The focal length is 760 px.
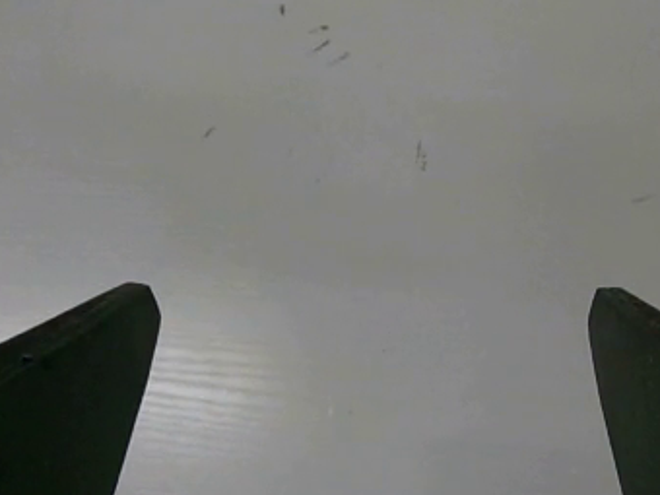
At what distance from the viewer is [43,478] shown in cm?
11.1

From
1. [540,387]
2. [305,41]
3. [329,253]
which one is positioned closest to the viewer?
[540,387]

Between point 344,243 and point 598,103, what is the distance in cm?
16.3

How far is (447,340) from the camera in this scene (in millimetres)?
386

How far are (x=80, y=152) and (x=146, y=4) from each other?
9.7 centimetres

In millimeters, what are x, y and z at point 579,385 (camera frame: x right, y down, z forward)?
(125, 69, 375)

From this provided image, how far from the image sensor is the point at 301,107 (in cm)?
42.6

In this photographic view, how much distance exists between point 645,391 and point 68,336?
8.8 cm

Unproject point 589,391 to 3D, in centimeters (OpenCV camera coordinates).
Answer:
(12.9, 7.2, 37.4)

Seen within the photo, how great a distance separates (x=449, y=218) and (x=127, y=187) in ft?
0.574

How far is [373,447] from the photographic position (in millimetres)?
376

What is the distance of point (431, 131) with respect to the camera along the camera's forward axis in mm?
416

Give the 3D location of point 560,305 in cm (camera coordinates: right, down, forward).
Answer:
(11.9, 3.0, 38.6)

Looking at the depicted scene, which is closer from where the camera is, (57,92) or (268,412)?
(268,412)

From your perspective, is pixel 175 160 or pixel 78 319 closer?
pixel 78 319

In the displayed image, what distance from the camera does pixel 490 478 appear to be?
368 millimetres

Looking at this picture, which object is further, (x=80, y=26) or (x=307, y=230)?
(x=80, y=26)

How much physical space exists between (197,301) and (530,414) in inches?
7.01

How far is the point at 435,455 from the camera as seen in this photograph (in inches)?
14.68

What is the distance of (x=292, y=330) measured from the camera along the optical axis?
394 mm

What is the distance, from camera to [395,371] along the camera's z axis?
38.5 centimetres

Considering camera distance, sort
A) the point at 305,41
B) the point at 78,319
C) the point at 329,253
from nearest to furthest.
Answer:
the point at 78,319, the point at 329,253, the point at 305,41

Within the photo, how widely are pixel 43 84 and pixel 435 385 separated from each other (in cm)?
27.6
